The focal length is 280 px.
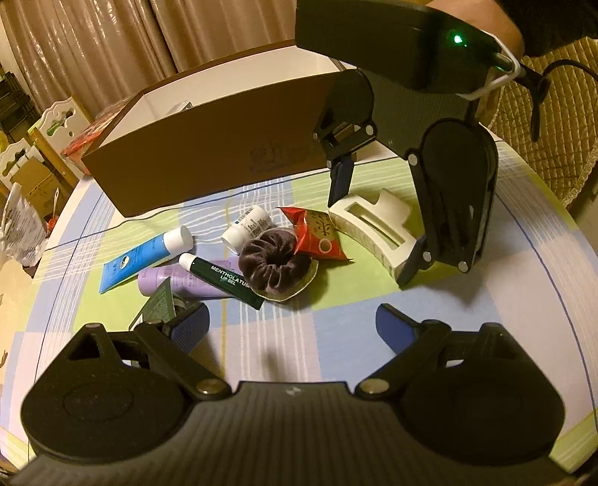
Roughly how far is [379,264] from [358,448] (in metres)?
0.195

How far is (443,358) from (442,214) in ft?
0.311

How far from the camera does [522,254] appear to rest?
0.191 metres

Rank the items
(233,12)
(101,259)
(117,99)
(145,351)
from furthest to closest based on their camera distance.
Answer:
(117,99), (233,12), (101,259), (145,351)

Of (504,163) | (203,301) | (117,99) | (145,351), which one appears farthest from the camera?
(117,99)

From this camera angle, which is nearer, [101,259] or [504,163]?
[504,163]

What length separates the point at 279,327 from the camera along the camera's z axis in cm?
20.9

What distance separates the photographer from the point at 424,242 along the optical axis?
167 mm

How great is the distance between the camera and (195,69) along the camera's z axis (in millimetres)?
412

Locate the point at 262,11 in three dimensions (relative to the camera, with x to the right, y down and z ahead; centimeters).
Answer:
(-15.7, -115.6, 106.3)

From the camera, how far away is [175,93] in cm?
43.8

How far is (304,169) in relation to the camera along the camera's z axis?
32.4 centimetres

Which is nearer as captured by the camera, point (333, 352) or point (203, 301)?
point (333, 352)

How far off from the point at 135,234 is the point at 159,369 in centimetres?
30.9

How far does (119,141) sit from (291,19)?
4.349ft

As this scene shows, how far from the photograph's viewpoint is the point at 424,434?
4.1 cm

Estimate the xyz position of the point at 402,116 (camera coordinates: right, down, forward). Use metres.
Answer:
(0.062, -0.070, 0.140)

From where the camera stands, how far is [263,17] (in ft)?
3.568

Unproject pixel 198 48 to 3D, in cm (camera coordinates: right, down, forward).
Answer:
(-51.8, -103.8, 119.9)

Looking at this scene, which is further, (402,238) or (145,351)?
(402,238)

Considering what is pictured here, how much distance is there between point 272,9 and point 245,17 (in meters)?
0.148

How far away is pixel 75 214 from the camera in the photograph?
1.361ft

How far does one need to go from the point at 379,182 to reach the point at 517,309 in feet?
0.632
